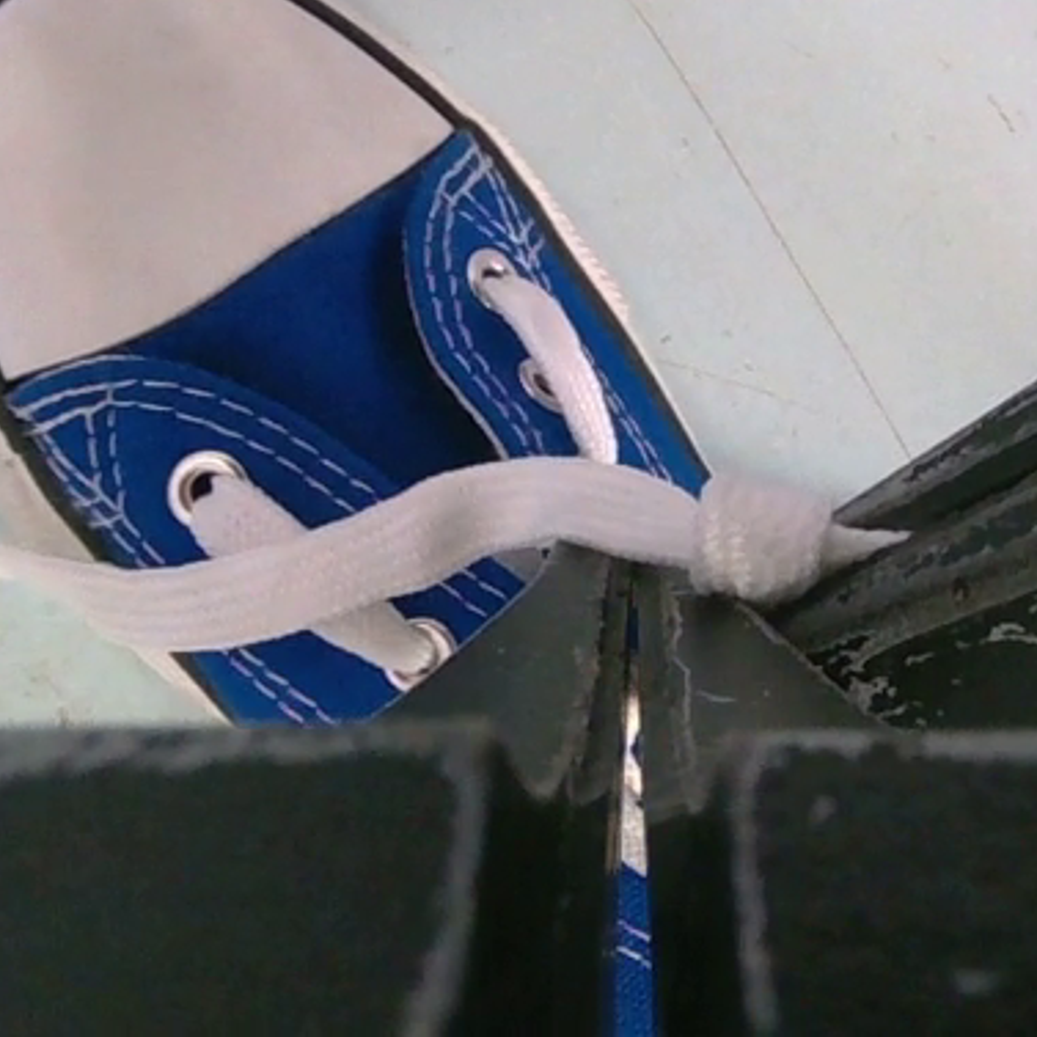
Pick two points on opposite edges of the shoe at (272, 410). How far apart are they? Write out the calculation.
Physical size: about 8.8 cm
Endpoints: (77, 604), (522, 162)
Size in the image = sqrt((522 - 77)^2 + (604 - 162)^2) = 627 px
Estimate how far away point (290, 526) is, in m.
0.141
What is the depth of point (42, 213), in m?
0.145
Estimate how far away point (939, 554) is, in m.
0.094
